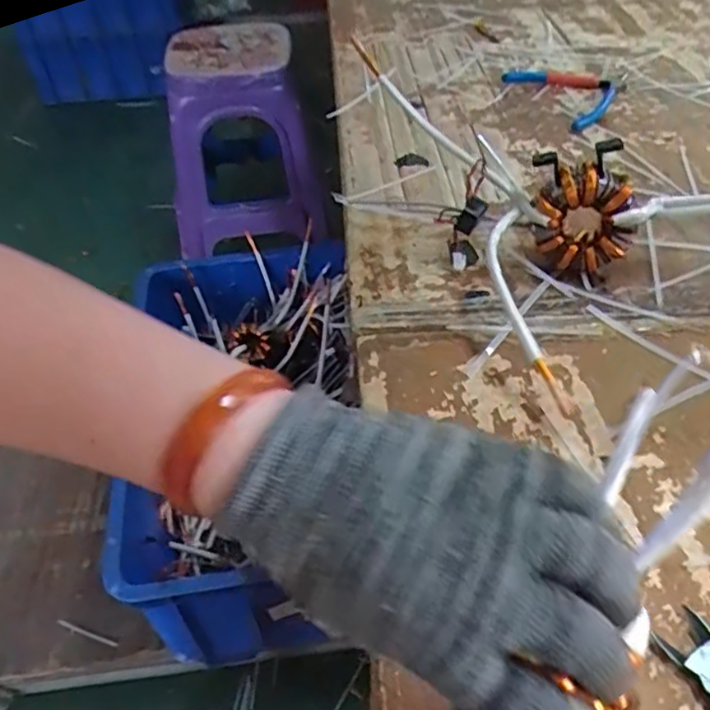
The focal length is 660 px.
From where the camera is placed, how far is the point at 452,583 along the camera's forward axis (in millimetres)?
196

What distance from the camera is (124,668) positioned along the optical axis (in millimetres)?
925

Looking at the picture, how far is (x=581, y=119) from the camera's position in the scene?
0.701m

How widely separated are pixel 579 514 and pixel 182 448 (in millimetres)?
132

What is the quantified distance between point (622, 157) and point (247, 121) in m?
1.084

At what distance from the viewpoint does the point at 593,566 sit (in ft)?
0.630

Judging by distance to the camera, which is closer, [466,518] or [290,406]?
[466,518]

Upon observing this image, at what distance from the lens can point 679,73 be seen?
80.1 cm

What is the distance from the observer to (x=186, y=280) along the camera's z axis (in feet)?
3.839

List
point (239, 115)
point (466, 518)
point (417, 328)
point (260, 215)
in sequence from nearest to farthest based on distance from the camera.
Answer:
point (466, 518) < point (417, 328) < point (239, 115) < point (260, 215)

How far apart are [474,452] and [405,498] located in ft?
0.094

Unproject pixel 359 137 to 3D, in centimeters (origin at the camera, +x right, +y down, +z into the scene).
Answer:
(0.5, -23.6, 71.6)

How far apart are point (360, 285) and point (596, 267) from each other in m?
0.186

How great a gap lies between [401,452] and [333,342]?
881 millimetres

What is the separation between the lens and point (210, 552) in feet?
3.073

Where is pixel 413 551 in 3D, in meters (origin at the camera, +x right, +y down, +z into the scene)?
(0.018, 0.060, 0.201)

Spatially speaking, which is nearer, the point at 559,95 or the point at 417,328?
the point at 417,328

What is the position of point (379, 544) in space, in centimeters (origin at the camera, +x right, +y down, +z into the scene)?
(0.8, 5.9, 20.5)

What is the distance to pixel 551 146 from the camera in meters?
0.690

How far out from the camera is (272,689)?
3.548ft

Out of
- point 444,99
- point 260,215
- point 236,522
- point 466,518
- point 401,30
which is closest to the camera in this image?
point 466,518

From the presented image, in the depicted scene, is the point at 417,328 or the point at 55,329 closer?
the point at 55,329

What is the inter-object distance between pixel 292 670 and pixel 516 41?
3.328 feet
